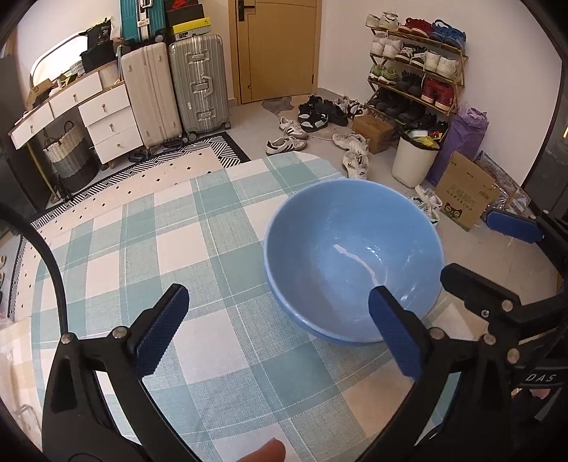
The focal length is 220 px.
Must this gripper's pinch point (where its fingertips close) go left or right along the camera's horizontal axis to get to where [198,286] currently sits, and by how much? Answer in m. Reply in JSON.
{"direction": "left", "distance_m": 0.123}

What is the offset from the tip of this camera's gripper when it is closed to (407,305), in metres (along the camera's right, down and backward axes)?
(0.159, 0.067, -0.084)

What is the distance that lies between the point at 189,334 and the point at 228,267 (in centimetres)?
12.5

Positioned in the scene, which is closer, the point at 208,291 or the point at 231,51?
the point at 208,291

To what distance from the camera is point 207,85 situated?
1.498 m

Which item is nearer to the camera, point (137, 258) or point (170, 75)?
point (137, 258)

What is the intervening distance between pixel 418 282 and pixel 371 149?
65.96 inches

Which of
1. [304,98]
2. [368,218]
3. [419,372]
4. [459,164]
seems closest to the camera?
[419,372]

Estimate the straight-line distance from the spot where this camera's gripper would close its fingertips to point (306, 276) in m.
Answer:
0.172

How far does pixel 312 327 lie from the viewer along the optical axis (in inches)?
7.15

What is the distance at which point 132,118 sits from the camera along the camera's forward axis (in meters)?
1.375

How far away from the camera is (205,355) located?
0.797 ft

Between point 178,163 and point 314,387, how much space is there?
169.9 cm

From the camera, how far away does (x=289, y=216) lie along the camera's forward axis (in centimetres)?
28.1

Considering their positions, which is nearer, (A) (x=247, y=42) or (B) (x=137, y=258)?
(B) (x=137, y=258)

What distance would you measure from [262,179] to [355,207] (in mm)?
251

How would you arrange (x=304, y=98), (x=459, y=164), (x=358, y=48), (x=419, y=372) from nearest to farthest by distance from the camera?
(x=419, y=372), (x=459, y=164), (x=358, y=48), (x=304, y=98)

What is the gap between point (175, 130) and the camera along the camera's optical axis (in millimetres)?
1655

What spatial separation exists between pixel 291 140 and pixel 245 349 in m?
1.578

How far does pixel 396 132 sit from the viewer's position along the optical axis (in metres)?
1.652

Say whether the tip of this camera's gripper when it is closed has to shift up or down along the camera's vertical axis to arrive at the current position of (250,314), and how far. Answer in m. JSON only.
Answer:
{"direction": "down", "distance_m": 0.097}

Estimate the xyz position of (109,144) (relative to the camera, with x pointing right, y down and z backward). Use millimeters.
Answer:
(-1453, -666, -1394)

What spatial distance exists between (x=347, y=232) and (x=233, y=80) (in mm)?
2507

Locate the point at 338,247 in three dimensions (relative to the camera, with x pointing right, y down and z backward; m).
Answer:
(0.096, 0.041, -0.325)

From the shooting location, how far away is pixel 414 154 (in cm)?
118.2

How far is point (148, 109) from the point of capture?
4.554 ft

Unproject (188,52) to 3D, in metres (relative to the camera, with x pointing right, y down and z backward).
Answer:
(-0.683, -1.307, -1.206)
